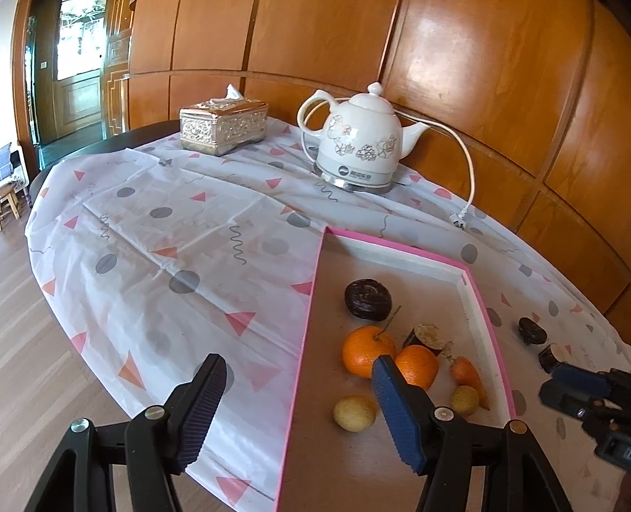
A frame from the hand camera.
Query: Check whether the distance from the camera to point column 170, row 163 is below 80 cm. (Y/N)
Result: Y
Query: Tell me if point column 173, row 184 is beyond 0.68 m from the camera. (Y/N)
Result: N
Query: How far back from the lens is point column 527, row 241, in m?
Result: I'd say 0.476 m.
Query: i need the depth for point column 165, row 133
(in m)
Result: I'd estimate 0.596 m.
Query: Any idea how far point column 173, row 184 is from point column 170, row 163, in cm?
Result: Just about 9.2 cm.
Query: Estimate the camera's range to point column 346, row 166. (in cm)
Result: 45.1 cm or so.
